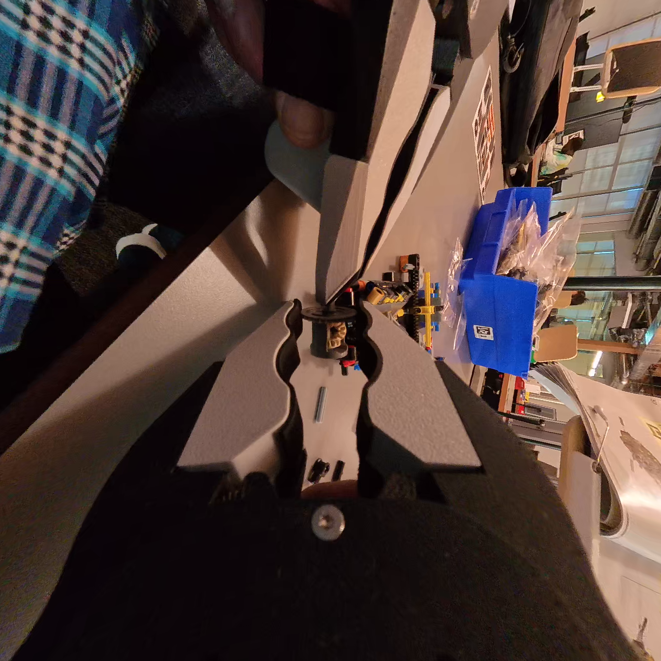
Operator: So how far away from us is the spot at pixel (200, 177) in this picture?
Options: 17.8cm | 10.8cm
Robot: 17.8cm
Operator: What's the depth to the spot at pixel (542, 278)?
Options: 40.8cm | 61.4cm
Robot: 40.8cm
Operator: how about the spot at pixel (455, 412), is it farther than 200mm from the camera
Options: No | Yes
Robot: No
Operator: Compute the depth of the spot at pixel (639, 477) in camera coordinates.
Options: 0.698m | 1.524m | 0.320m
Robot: 0.320m
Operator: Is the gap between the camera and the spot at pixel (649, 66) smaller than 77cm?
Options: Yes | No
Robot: No
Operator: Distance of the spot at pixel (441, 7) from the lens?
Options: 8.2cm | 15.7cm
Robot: 8.2cm
